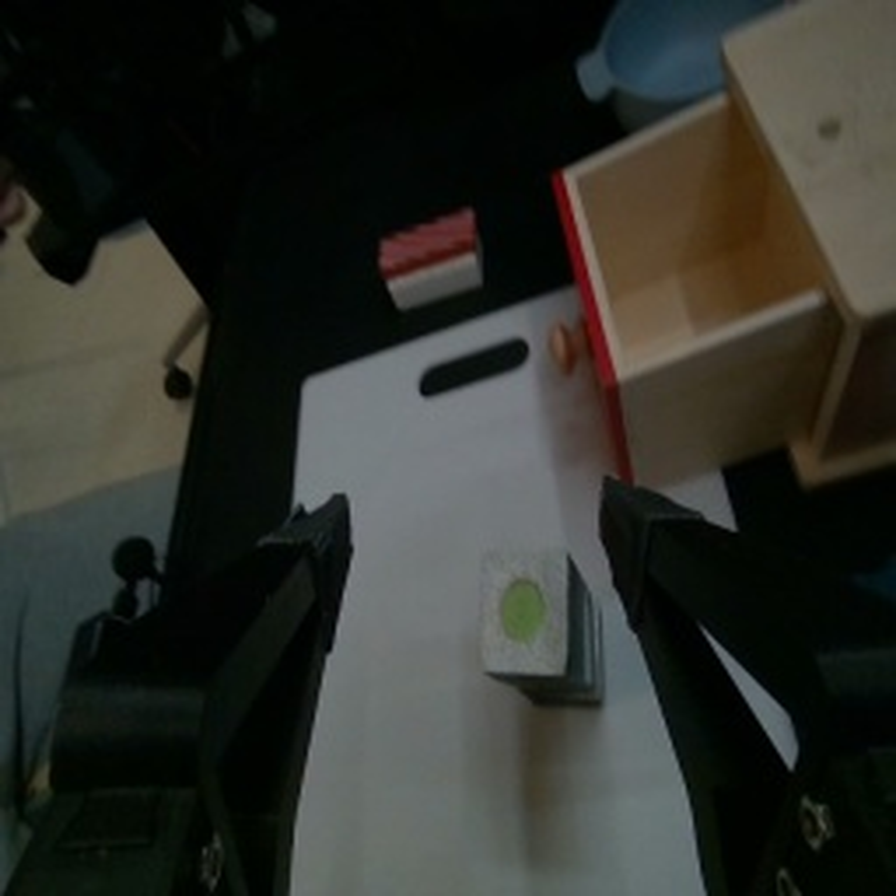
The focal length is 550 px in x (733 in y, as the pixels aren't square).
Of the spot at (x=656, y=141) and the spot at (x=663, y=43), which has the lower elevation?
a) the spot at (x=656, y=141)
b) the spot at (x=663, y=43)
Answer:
b)
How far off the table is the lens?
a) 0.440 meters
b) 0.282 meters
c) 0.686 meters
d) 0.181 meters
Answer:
b)
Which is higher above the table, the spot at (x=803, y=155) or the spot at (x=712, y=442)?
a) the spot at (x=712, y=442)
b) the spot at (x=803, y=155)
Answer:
b)
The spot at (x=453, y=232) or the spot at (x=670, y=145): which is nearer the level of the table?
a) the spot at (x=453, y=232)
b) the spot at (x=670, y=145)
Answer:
a)
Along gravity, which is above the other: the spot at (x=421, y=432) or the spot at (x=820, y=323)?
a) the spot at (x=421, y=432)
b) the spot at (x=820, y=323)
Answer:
b)
